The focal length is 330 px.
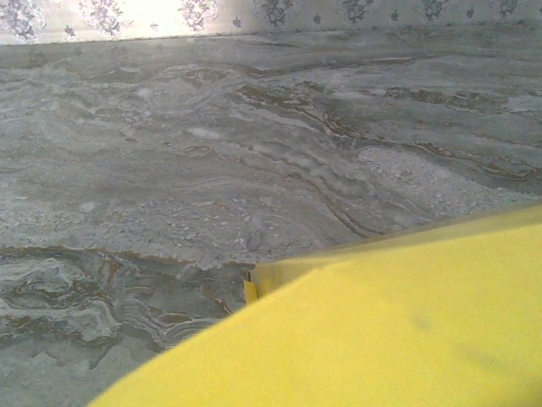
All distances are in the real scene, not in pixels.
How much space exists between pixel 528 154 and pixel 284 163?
20.1cm

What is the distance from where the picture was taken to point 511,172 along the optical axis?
0.253 meters

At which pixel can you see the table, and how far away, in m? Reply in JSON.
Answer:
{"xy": [211, 153], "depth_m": 0.277}

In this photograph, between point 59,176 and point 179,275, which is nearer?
point 179,275

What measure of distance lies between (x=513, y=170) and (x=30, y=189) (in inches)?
14.55

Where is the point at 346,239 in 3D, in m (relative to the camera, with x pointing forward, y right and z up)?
(0.210, 0.045, -0.022)

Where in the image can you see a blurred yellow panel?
(381,339)

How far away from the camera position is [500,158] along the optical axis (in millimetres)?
266

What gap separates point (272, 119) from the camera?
31.2cm

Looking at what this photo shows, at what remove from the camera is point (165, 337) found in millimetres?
167

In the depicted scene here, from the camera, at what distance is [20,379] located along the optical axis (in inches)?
6.03

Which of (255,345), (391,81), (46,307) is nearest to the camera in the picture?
(255,345)

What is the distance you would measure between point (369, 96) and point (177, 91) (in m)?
0.203

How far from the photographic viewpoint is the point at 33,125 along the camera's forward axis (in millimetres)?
312

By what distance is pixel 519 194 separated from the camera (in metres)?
0.236

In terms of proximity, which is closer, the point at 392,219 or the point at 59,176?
the point at 392,219

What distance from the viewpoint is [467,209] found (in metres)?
0.227

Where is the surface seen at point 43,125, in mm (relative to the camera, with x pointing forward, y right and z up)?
(312, -220, 75)

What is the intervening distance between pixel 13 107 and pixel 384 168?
0.369 meters
